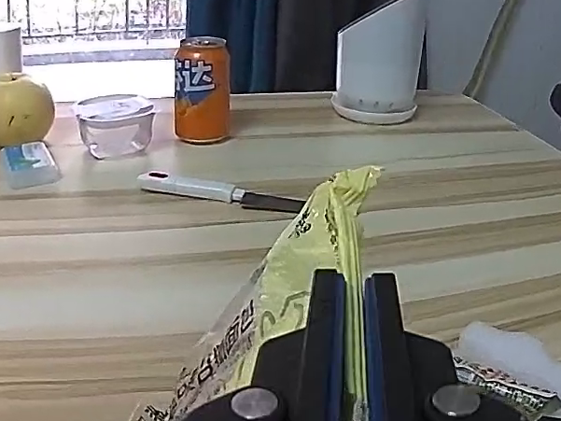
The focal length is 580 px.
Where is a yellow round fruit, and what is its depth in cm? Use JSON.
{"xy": [18, 106], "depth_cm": 53.4}
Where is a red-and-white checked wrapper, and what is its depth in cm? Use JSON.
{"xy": [507, 381], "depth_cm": 27.9}
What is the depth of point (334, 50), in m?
1.423
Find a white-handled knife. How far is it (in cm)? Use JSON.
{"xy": [220, 190], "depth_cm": 50.0}
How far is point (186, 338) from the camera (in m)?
0.328
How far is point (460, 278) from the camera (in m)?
0.417
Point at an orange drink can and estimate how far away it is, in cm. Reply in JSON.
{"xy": [201, 90], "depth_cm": 59.8}
